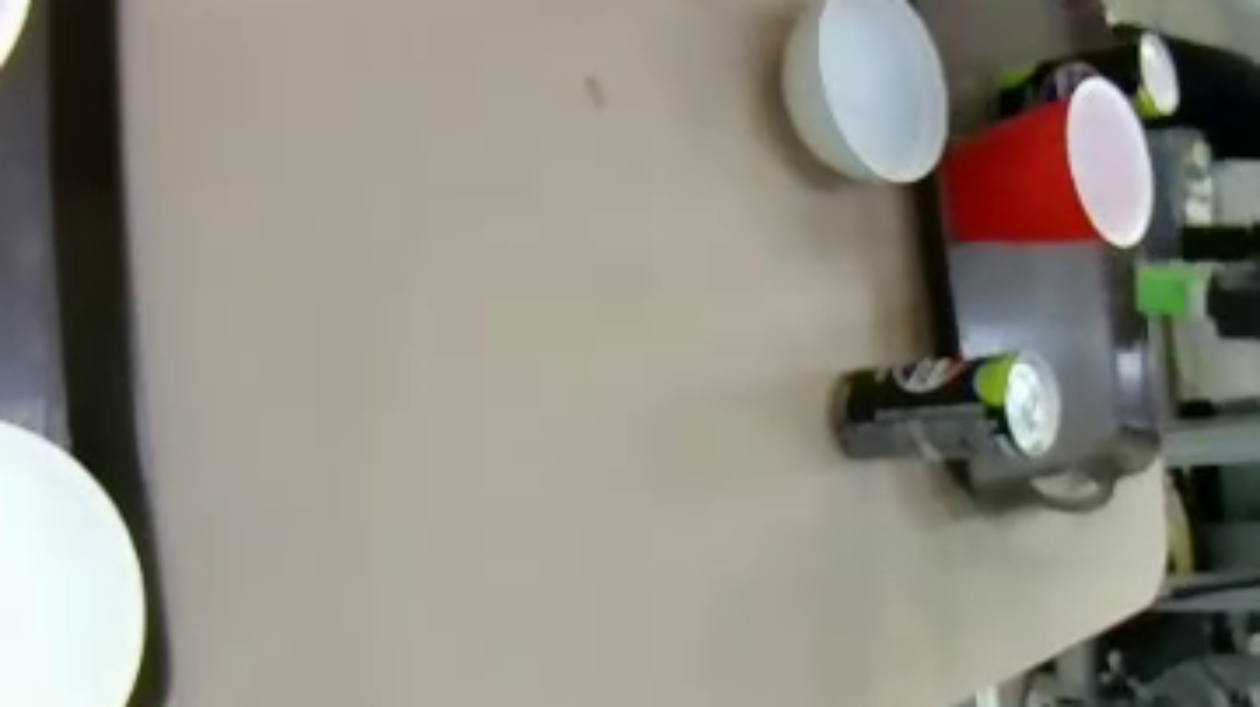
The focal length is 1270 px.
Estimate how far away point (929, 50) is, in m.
0.804
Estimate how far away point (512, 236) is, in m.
0.586
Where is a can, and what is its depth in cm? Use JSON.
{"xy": [936, 407], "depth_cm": 73.5}
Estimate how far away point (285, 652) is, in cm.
48.7
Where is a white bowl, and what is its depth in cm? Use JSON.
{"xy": [866, 85], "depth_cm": 75.5}
